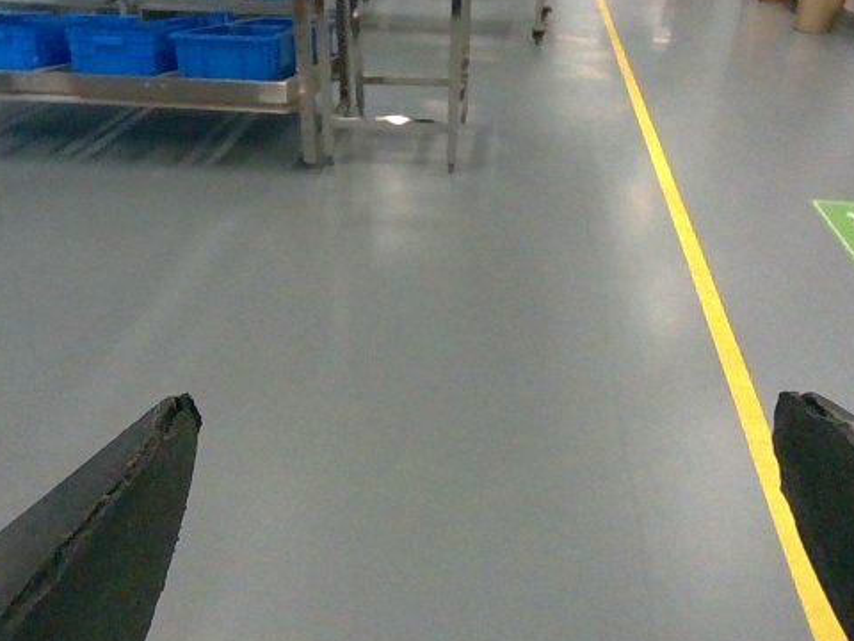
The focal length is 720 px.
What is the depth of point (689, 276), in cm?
205.4
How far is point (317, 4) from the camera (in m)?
2.422
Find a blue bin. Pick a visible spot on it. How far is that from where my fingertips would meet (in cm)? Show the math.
Where the fingertips would meet: at (481, 426), depth ≈ 10.1 cm
Blue bin: at (230, 52), depth ≈ 239.6 cm
Ahead = object depth - fingertip depth = 239.6 - 10.1 = 229.5 cm
Right of the fingertips ≈ -63.8 cm
Down from the fingertips ≈ -73.5 cm
Straight-line distance = √(ahead² + right² + down²) = √(229.5² + (-63.8)² + (-73.5)²) = 249.3 cm
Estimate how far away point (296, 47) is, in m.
2.597
